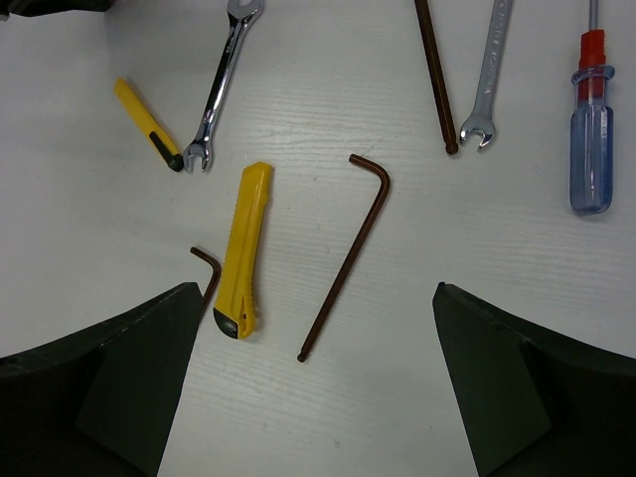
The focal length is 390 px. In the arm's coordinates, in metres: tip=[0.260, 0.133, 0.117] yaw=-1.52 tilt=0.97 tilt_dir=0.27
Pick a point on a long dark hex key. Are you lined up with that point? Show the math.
Long dark hex key: pixel (351, 255)
Going straight down, the gripper lands at: (370, 281)
Error right in the image ≈ -0.012 m
Error up in the image ≈ 0.017 m
Image right, in the arm's axes = (cos(yaw), sin(yaw)) = (cos(-1.52), sin(-1.52)) = (0.051, -0.999)
Image up, in the arm's axes = (-sin(yaw), cos(yaw)) = (0.999, 0.051)
Move = error right × image right + error up × image up = -0.012 × (0.051, -0.999) + 0.017 × (0.999, 0.051) = (0.016, 0.013) m
Goal = tip + move = (0.260, 0.133) + (0.016, 0.013) = (0.276, 0.146) m
Length of the move = √(0.016² + 0.013²) = 0.021 m
Lined up (within 0.02 m)? 0.021 ≥ 0.02, so no
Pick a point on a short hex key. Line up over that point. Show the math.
Short hex key: pixel (212, 285)
Going straight down, the gripper lands at: (370, 281)
Error right in the image ≈ -0.119 m
Error up in the image ≈ -0.004 m
Image right, in the arm's axes = (cos(yaw), sin(yaw)) = (cos(-1.52), sin(-1.52)) = (0.051, -0.999)
Image up, in the arm's axes = (-sin(yaw), cos(yaw)) = (0.999, 0.051)
Move = error right × image right + error up × image up = -0.119 × (0.051, -0.999) + (-0.004) × (0.999, 0.051) = (-0.010, 0.119) m
Goal = tip + move = (0.260, 0.133) + (-0.010, 0.119) = (0.250, 0.252) m
Length of the move = √((-0.010)² + 0.119²) = 0.119 m
Lined up before moving (within 0.02 m)? 0.119 ≥ 0.02, so no
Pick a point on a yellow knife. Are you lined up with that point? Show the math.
Yellow knife: pixel (243, 248)
Going straight down, the gripper lands at: (370, 281)
Error right in the image ≈ -0.088 m
Error up in the image ≈ 0.022 m
Image right, in the arm's axes = (cos(yaw), sin(yaw)) = (cos(-1.52), sin(-1.52)) = (0.051, -0.999)
Image up, in the arm's axes = (-sin(yaw), cos(yaw)) = (0.999, 0.051)
Move = error right × image right + error up × image up = -0.088 × (0.051, -0.999) + 0.022 × (0.999, 0.051) = (0.017, 0.089) m
Goal = tip + move = (0.260, 0.133) + (0.017, 0.089) = (0.277, 0.222) m
Length of the move = √(0.017² + 0.089²) = 0.091 m
Lined up (within 0.02 m)? 0.091 ≥ 0.02, so no
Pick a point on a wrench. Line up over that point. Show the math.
Wrench: pixel (214, 89)
Going straight down, the gripper lands at: (370, 281)
Error right in the image ≈ -0.119 m
Error up in the image ≈ 0.146 m
Image right, in the arm's axes = (cos(yaw), sin(yaw)) = (cos(-1.52), sin(-1.52)) = (0.051, -0.999)
Image up, in the arm's axes = (-sin(yaw), cos(yaw)) = (0.999, 0.051)
Move = error right × image right + error up × image up = -0.119 × (0.051, -0.999) + 0.146 × (0.999, 0.051) = (0.140, 0.126) m
Goal = tip + move = (0.260, 0.133) + (0.140, 0.126) = (0.400, 0.259) m
Length of the move = √(0.140² + 0.126²) = 0.188 m
Lined up before moving (within 0.02 m)? 0.188 ≥ 0.02, so no
